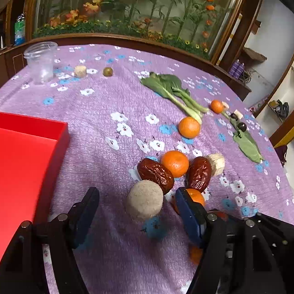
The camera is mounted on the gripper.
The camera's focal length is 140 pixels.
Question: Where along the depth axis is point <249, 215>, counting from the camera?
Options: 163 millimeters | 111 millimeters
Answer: 163 millimeters

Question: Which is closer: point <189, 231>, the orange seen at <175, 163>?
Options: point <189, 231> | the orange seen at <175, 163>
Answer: point <189, 231>

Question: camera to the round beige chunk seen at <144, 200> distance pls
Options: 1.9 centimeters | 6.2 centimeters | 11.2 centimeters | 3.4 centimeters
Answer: 11.2 centimeters

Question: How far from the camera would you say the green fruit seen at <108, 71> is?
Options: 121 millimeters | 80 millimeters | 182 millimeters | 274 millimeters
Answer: 274 millimeters

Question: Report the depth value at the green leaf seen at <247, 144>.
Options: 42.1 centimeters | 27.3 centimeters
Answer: 27.3 centimeters

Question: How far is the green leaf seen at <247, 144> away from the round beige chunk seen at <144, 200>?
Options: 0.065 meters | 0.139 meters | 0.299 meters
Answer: 0.299 meters

